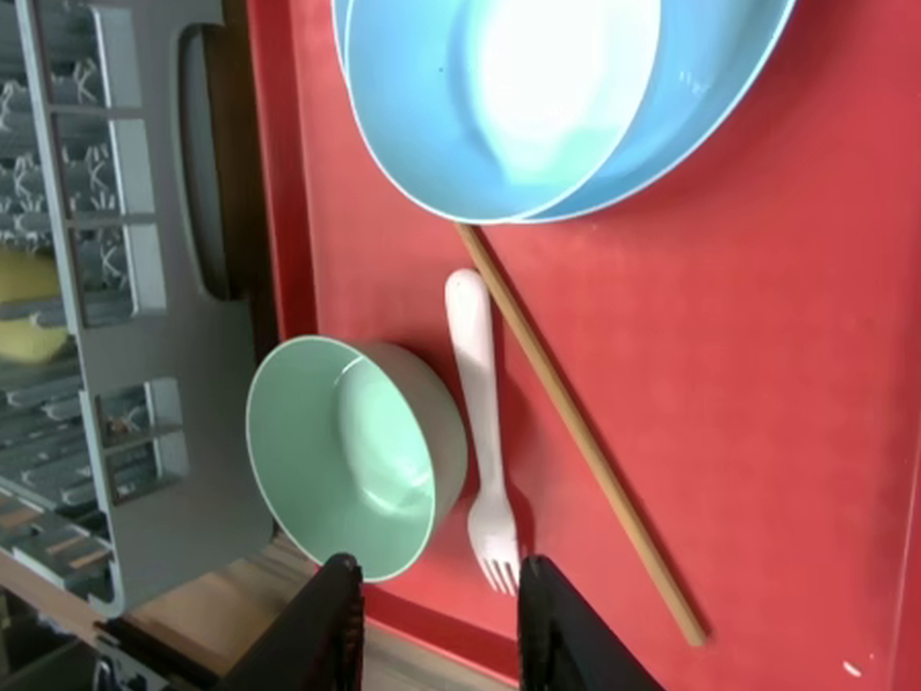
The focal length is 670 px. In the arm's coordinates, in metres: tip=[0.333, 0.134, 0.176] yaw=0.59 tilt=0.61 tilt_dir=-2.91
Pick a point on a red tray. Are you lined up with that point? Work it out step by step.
Red tray: pixel (766, 308)
Going straight down, the gripper lands at: (717, 343)
Error right in the image ≈ 0.015 m
Error up in the image ≈ 0.014 m
Image right, in the arm's axes = (cos(yaw), sin(yaw)) = (cos(0.59), sin(0.59)) = (0.831, 0.556)
Image up, in the arm's axes = (-sin(yaw), cos(yaw)) = (-0.556, 0.831)
Move = error right × image right + error up × image up = 0.015 × (0.831, 0.556) + 0.014 × (-0.556, 0.831) = (0.005, 0.020) m
Target = tip + move = (0.333, 0.134) + (0.005, 0.020) = (0.338, 0.154) m
Length of the move = √(0.005² + 0.020²) = 0.021 m
Lined up (within 0.02 m)? 0.021 ≥ 0.02, so no
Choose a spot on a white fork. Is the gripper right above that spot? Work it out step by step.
White fork: pixel (493, 530)
Going straight down, the gripper lands at: (717, 343)
Error right in the image ≈ -0.089 m
Error up in the image ≈ -0.101 m
Image right, in the arm's axes = (cos(yaw), sin(yaw)) = (cos(0.59), sin(0.59)) = (0.831, 0.556)
Image up, in the arm's axes = (-sin(yaw), cos(yaw)) = (-0.556, 0.831)
Move = error right × image right + error up × image up = -0.089 × (0.831, 0.556) + (-0.101) × (-0.556, 0.831) = (-0.018, -0.133) m
Target = tip + move = (0.333, 0.134) + (-0.018, -0.133) = (0.315, 0.001) m
Length of the move = √((-0.018)² + (-0.133)²) = 0.134 m
Lined up (within 0.02 m)? 0.134 ≥ 0.02, so no
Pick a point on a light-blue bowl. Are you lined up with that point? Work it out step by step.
Light-blue bowl: pixel (725, 13)
Going straight down, the gripper lands at: (717, 343)
Error right in the image ≈ -0.004 m
Error up in the image ≈ 0.110 m
Image right, in the arm's axes = (cos(yaw), sin(yaw)) = (cos(0.59), sin(0.59)) = (0.831, 0.556)
Image up, in the arm's axes = (-sin(yaw), cos(yaw)) = (-0.556, 0.831)
Move = error right × image right + error up × image up = -0.004 × (0.831, 0.556) + 0.110 × (-0.556, 0.831) = (-0.064, 0.089) m
Target = tip + move = (0.333, 0.134) + (-0.064, 0.089) = (0.269, 0.223) m
Length of the move = √((-0.064)² + 0.089²) = 0.110 m
Lined up (within 0.02 m)? 0.110 ≥ 0.02, so no
